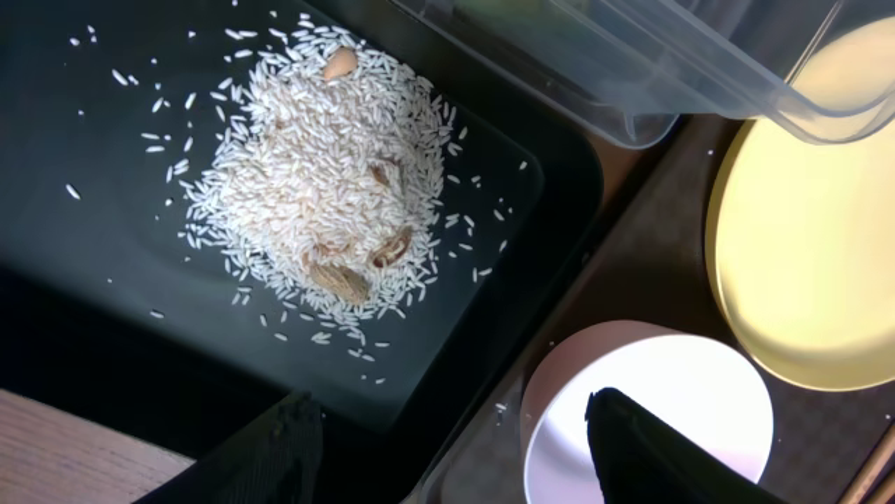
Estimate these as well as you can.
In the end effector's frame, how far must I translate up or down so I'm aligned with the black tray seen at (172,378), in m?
0.068m down
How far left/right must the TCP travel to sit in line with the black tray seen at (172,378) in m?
0.125m to the left
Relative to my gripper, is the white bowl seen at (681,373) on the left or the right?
Right
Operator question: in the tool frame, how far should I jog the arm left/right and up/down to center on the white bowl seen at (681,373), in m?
0.116m to the right / 0.081m down
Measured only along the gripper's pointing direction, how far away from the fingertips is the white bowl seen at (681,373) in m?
Approx. 0.106m
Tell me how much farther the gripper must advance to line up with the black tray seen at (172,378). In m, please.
Approx. 0.086m
